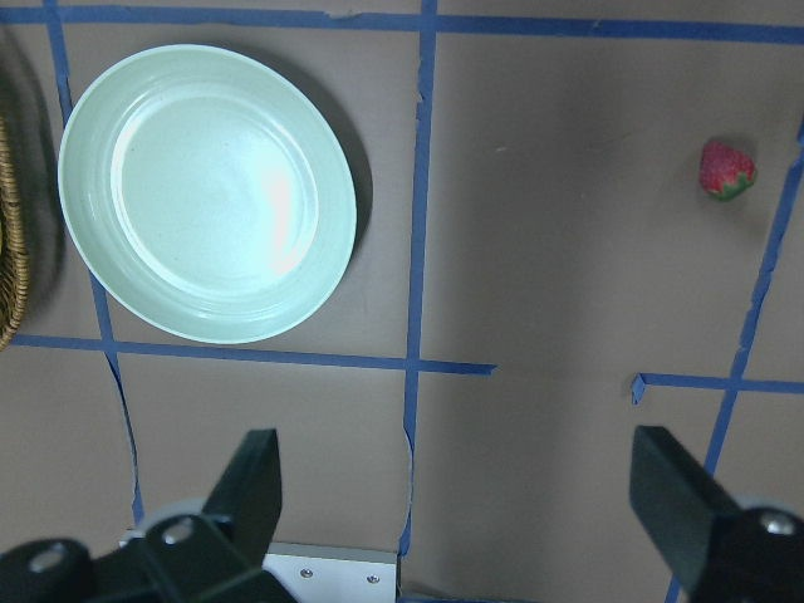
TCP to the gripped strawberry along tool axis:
21.1 cm
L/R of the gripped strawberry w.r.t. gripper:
right
